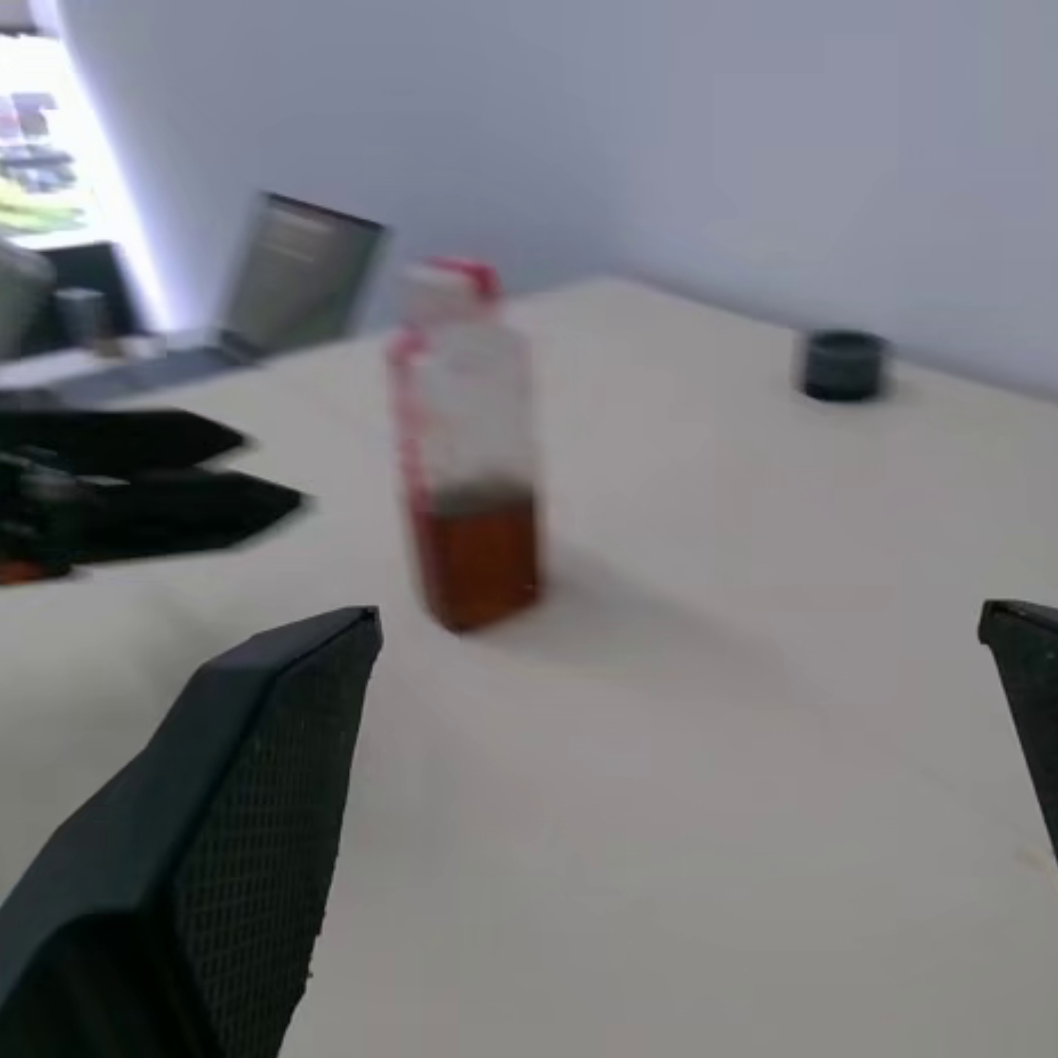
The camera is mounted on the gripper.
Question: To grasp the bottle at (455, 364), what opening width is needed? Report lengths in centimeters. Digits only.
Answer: 5.4

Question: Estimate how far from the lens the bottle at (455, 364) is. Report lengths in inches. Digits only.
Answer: 13.6

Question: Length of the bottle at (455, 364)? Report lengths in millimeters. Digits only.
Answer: 160

